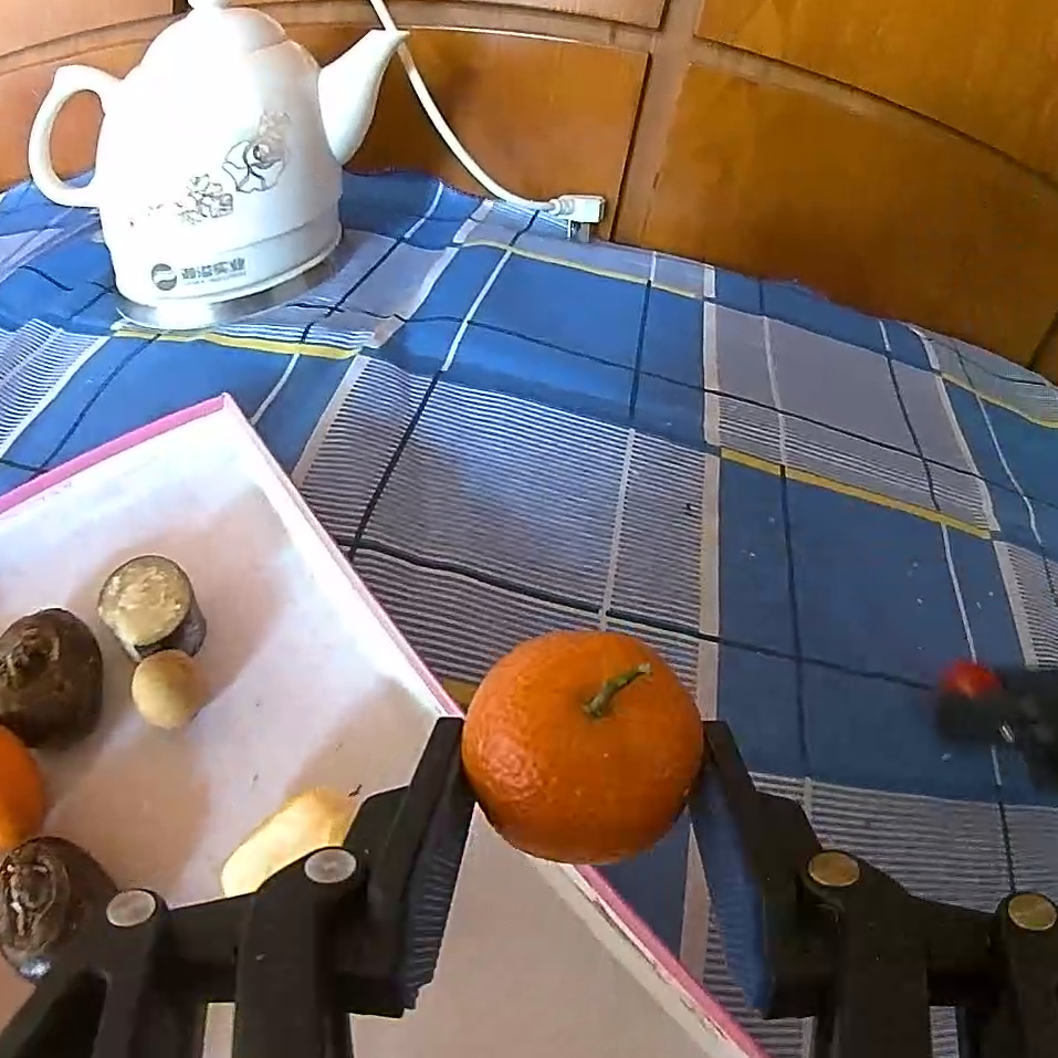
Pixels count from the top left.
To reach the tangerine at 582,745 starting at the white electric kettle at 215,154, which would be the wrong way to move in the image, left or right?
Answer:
left
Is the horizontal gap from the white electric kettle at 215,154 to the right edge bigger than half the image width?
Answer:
yes
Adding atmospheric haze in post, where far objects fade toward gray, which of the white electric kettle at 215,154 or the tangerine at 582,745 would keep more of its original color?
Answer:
the tangerine
